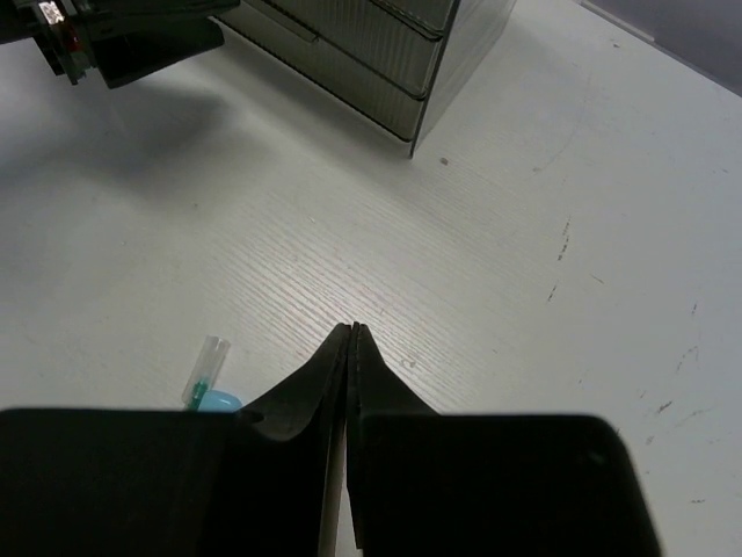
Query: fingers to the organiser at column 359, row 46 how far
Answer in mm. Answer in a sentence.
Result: The gap between the jaw tips and the organiser at column 359, row 46 is about 210 millimeters.
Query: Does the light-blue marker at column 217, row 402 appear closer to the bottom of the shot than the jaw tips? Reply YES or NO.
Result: YES.
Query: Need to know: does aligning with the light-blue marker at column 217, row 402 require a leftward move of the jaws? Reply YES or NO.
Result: YES
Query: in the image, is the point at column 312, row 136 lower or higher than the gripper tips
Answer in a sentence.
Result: In the image, the point at column 312, row 136 appears higher than the gripper tips.
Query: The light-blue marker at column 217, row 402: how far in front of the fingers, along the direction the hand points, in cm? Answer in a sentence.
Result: Counting only the direction the gripper points, the light-blue marker at column 217, row 402 is ahead of the jaw tips by 3.4 centimeters.
